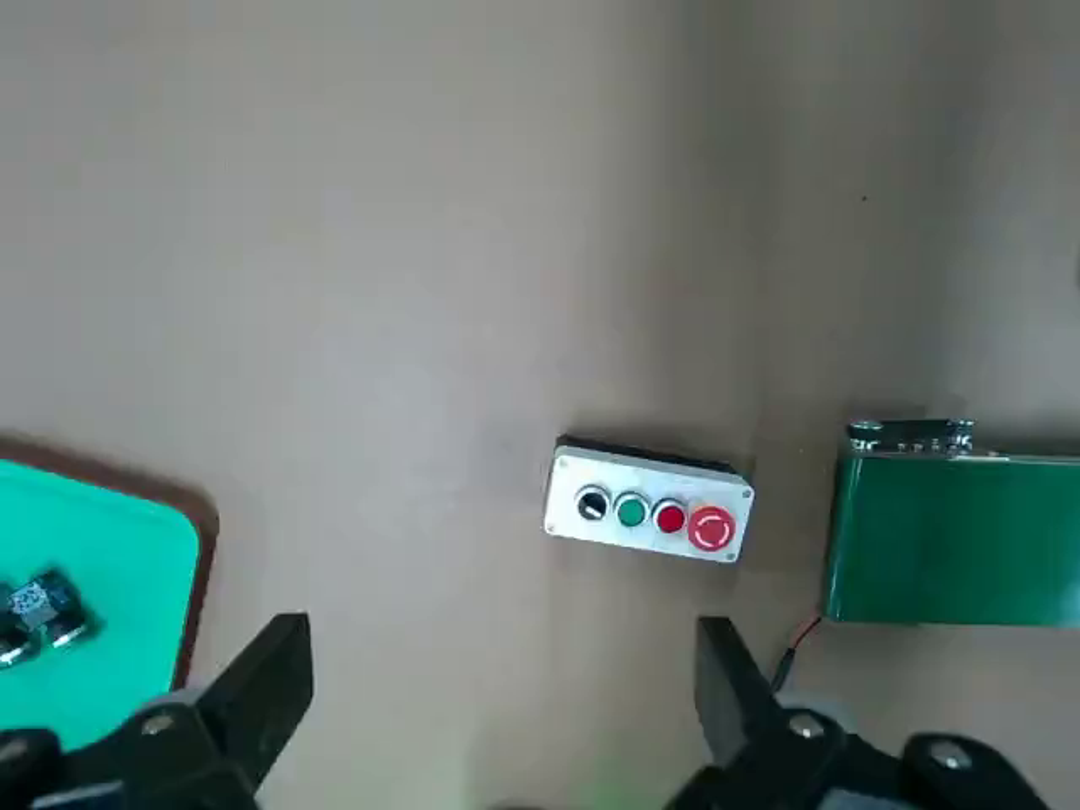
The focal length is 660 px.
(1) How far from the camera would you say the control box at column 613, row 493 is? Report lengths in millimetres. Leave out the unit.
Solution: 553
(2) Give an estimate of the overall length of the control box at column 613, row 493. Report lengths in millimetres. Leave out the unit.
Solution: 171
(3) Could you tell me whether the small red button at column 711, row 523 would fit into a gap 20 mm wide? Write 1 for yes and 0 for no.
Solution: 0
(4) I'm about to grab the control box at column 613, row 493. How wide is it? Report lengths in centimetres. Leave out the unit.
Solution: 8
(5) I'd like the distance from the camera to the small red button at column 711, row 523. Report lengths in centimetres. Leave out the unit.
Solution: 55
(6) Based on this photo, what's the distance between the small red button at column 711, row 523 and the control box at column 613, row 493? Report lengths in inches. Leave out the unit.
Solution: 3
